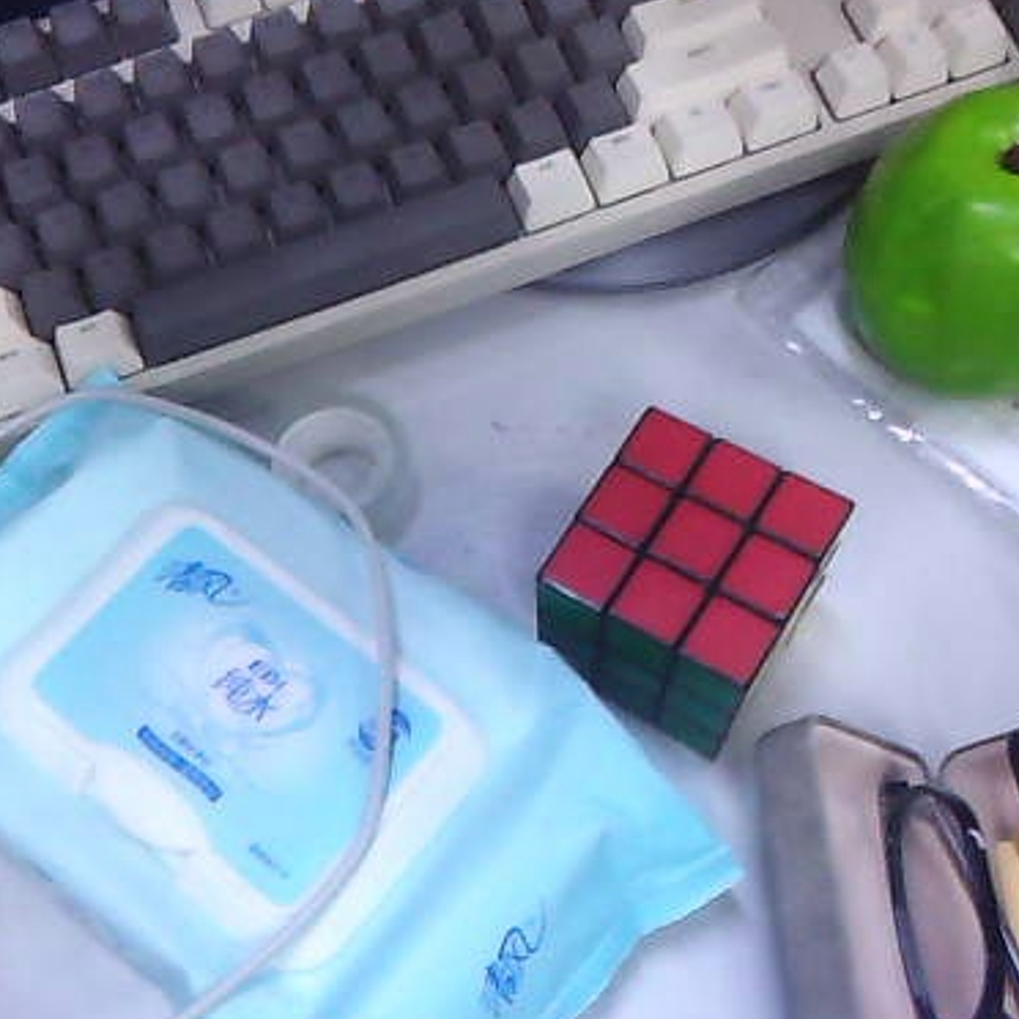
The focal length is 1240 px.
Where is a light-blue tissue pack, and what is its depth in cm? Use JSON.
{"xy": [234, 782], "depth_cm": 30.2}
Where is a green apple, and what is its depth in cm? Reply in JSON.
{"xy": [1001, 239], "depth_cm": 31.2}
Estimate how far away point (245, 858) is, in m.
0.295
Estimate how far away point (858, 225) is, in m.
0.345
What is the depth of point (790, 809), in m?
0.302
